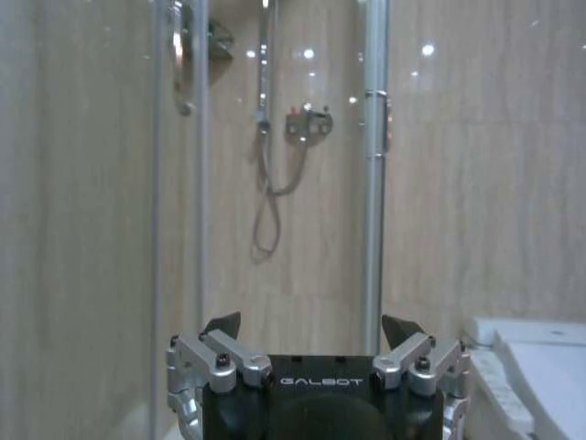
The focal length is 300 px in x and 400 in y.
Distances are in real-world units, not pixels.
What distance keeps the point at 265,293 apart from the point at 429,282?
2.271 feet

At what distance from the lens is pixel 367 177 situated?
876 mm

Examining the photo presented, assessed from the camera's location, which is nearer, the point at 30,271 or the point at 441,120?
the point at 30,271

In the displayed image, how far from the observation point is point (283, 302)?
1.294 meters

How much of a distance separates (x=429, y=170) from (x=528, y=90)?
452 mm

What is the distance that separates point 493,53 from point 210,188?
1.260 meters

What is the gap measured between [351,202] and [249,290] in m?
0.525

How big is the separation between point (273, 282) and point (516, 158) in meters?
1.075

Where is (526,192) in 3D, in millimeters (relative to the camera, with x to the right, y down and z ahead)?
(929, -83, 1212)

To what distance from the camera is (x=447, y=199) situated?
4.082ft

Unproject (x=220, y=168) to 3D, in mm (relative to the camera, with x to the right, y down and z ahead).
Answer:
(-342, -172, 1335)

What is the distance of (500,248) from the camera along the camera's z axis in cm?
122.0

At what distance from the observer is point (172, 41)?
554mm

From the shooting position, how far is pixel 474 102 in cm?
123.6

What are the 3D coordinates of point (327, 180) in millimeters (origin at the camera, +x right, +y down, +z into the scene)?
(130, -128, 1293)

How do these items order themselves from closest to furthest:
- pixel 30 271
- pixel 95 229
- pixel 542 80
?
pixel 30 271 → pixel 95 229 → pixel 542 80

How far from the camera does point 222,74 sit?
1.340 metres

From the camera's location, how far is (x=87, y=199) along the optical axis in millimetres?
665

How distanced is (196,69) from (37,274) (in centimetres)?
44.3

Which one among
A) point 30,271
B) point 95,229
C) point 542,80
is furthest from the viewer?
point 542,80

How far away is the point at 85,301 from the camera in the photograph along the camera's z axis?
661 millimetres

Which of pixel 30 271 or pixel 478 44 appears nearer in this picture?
pixel 30 271

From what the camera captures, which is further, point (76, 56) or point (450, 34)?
point (450, 34)
